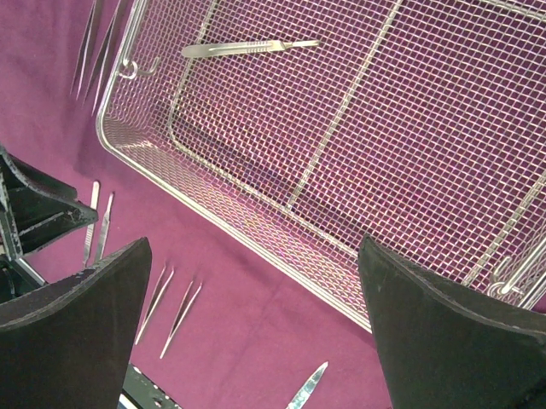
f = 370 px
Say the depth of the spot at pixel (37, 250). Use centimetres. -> ~32 centimetres
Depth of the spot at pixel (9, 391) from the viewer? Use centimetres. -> ~6 centimetres
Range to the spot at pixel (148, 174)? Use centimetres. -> ~31 centimetres
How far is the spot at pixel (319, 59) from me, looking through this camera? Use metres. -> ~0.31 metres
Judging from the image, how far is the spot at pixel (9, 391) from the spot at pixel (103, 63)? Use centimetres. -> ~41 centimetres
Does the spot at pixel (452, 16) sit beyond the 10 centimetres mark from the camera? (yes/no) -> yes
